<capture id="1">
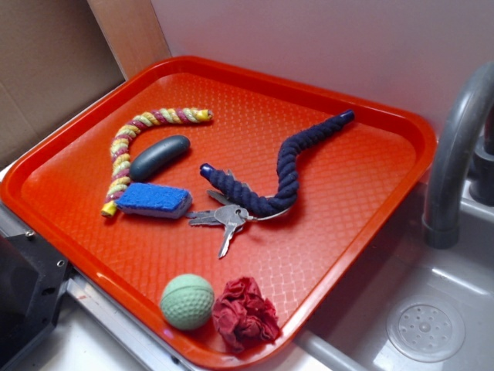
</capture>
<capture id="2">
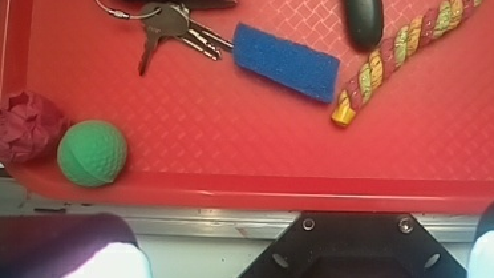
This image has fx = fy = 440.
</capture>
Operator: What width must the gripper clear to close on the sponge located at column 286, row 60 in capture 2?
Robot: About 0.028 m.
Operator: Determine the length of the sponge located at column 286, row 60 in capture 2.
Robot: That's around 0.071 m.
